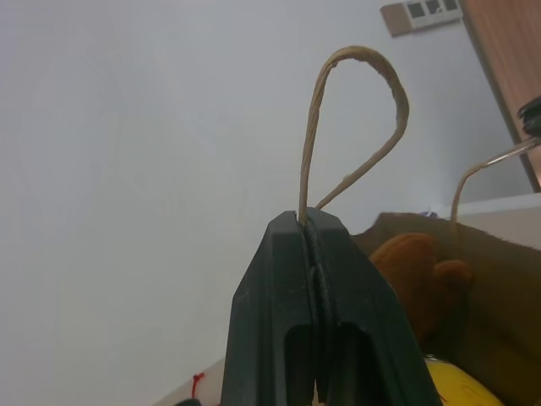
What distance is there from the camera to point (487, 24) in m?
1.09

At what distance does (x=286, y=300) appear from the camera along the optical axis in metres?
0.06

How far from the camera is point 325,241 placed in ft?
0.24

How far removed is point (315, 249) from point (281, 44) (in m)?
0.82

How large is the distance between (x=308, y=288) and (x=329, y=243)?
0.01 meters

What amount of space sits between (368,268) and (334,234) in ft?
0.04

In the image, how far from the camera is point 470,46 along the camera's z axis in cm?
103.0

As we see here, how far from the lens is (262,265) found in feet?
0.24

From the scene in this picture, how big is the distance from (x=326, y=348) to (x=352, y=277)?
0.01 meters

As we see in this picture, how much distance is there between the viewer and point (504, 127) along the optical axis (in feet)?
3.46

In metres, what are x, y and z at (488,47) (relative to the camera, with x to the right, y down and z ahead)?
(0.696, -0.503, 1.073)

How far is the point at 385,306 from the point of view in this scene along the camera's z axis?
6.2cm

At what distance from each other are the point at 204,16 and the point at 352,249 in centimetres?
84.8

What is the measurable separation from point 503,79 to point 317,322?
4.396ft

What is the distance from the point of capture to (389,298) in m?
0.06

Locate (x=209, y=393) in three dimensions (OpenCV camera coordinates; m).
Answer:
(-0.098, 0.296, 0.515)

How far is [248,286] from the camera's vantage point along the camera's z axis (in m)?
0.07

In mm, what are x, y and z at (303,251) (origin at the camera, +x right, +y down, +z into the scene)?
(7, 10, 73)
